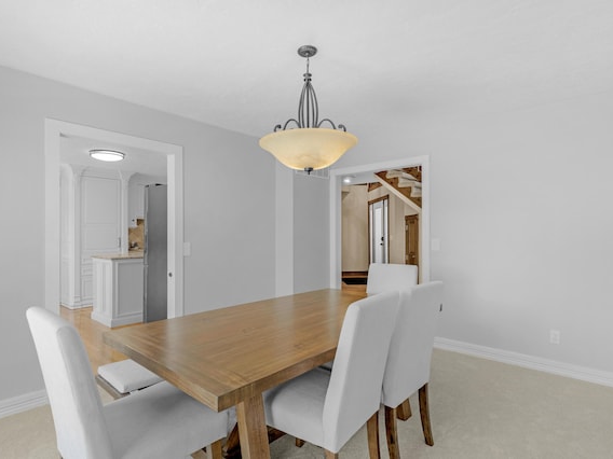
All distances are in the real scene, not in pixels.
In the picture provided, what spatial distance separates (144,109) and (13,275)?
1.63m

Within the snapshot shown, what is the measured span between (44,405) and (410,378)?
2.48m

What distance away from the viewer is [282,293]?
4241 mm

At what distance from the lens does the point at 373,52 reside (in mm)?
2147

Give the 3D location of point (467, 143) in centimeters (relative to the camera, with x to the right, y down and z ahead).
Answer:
(156, -83, 334)

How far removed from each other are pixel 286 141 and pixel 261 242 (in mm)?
2407

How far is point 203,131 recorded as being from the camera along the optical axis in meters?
3.54

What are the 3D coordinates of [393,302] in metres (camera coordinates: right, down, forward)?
(0.37, 0.31, 1.46)

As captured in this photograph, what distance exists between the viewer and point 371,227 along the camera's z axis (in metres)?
8.70

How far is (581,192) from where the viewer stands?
2778mm

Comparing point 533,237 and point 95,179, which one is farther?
point 95,179

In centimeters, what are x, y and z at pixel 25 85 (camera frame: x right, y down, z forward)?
(-195, -100, 245)

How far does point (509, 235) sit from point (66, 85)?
3833 mm

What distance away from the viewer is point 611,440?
1910 millimetres

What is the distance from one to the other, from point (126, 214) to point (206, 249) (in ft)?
10.5

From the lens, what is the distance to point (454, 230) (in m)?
3.42

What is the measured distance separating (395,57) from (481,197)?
5.61 ft

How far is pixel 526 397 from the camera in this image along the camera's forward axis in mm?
2418

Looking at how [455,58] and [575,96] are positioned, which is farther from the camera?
[575,96]

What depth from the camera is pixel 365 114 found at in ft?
10.9

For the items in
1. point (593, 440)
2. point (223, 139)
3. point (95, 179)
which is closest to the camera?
point (593, 440)

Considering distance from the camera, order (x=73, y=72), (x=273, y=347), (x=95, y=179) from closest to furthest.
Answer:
(x=273, y=347) → (x=73, y=72) → (x=95, y=179)
